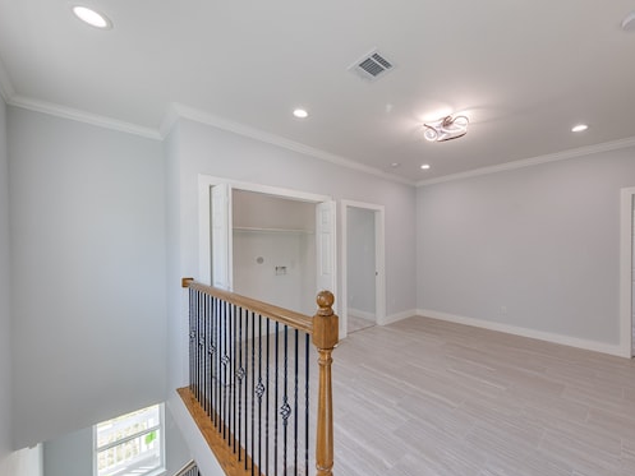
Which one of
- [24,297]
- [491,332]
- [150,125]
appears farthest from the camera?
[491,332]

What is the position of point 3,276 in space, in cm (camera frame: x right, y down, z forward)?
(-254, 33, 259)

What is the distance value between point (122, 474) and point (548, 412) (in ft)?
19.4

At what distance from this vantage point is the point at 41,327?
2.88 metres

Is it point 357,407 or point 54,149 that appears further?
point 54,149

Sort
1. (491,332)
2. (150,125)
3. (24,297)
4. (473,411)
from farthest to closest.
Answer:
(491,332) > (150,125) > (24,297) > (473,411)

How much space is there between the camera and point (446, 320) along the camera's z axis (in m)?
4.95

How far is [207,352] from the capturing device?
2.49m

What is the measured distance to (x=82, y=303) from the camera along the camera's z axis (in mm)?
3056

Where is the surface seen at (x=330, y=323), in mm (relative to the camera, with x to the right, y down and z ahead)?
(62, 353, 1135)

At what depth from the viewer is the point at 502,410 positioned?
2.17 meters

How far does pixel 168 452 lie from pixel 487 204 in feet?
21.6

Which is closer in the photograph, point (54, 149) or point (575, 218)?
point (54, 149)

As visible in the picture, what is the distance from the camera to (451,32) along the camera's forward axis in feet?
5.87

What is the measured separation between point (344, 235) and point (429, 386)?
237 cm

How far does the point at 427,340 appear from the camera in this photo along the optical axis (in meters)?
3.98

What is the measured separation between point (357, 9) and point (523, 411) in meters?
3.16

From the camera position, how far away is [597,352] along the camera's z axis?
3.28 meters

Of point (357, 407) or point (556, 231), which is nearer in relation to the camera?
point (357, 407)

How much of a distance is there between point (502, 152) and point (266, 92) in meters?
3.30

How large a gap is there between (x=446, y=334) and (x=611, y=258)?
2.34m

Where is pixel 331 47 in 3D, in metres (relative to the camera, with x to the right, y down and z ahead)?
(0.12, -1.29, 2.01)

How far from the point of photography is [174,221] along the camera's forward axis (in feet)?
10.3
